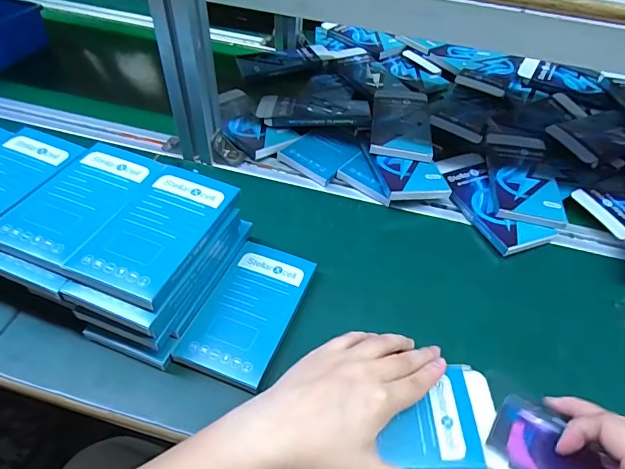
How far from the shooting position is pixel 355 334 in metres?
0.36

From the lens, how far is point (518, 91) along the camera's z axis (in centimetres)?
65.4

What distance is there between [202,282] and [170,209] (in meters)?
0.07

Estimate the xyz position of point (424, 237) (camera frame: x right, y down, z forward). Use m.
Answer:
(0.127, 0.003, 0.468)

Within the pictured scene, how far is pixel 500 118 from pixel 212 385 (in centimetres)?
51.0

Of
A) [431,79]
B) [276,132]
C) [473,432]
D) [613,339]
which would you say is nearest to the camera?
[473,432]

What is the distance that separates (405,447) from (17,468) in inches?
24.48

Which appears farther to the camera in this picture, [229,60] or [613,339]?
[229,60]

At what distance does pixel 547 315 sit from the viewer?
401 mm

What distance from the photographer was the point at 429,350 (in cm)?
35.5

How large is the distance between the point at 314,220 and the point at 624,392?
0.33m

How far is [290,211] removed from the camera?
480mm

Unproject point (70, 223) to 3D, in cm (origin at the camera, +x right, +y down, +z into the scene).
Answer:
(-19.7, -0.9, 34.5)

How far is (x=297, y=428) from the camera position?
0.27 meters

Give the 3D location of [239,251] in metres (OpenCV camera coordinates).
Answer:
(-0.072, 0.017, 0.416)

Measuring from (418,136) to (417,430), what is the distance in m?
0.35

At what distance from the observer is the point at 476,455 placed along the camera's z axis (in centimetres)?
30.3

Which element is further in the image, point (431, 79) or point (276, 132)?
point (431, 79)

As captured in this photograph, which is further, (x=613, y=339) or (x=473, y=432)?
(x=613, y=339)

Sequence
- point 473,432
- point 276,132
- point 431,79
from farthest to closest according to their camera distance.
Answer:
point 431,79 → point 276,132 → point 473,432

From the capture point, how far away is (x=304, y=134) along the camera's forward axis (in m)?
0.56

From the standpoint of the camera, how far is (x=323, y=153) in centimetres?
53.1

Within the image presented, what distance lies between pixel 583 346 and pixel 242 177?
16.12 inches
